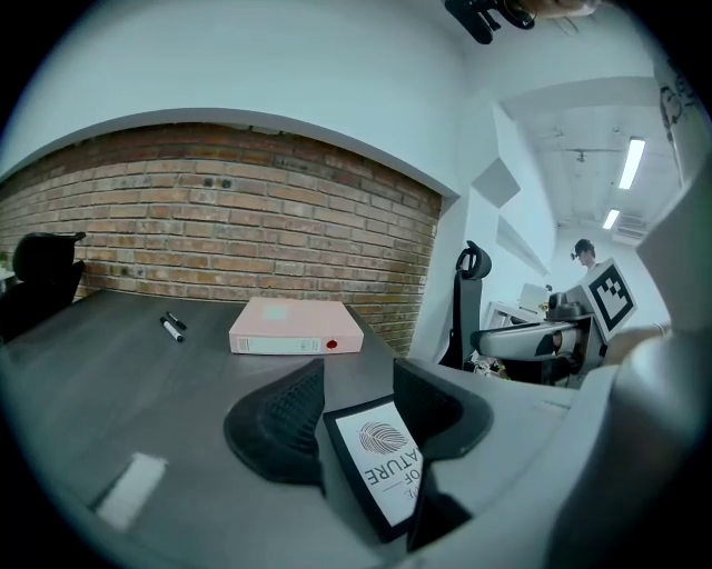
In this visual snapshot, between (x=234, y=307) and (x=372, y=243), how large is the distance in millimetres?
631

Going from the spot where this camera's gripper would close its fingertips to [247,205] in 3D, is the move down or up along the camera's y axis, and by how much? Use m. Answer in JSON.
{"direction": "up", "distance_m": 0.329}

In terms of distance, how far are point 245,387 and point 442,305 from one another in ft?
3.059

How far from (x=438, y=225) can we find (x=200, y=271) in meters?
1.183

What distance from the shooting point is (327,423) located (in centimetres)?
20.8

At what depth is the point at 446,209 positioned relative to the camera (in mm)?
860

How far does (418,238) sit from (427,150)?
447mm

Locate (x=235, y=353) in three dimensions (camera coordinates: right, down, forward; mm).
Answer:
(-280, 168, 317)

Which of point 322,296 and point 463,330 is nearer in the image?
point 463,330

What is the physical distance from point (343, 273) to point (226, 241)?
0.486m

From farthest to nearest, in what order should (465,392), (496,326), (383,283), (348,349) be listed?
(496,326) > (383,283) > (348,349) > (465,392)

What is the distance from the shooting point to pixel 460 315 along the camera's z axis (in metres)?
0.570

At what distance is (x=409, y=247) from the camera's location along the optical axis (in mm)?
872

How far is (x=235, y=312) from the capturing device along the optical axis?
0.494 metres

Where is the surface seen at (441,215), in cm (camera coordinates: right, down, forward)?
(48.9, -38.8, 89.6)

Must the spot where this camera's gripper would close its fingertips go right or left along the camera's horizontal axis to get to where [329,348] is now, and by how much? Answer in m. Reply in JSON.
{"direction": "left", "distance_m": 0.077}

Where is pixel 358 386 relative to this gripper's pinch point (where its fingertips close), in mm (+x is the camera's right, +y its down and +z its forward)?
(-6, 163, 202)

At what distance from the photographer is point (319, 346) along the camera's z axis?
38.5cm

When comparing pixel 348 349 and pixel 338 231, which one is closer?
pixel 348 349

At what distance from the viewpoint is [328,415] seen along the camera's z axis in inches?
8.79

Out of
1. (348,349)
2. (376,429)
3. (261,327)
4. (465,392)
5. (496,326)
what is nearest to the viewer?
(465,392)

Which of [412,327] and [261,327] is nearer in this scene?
[261,327]

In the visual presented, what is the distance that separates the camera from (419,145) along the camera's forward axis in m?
0.603

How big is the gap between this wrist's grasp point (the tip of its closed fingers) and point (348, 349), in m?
0.333

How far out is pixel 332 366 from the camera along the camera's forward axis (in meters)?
0.360

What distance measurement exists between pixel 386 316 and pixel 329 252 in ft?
1.548

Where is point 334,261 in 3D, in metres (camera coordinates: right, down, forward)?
(-0.101, -0.082, 0.713)
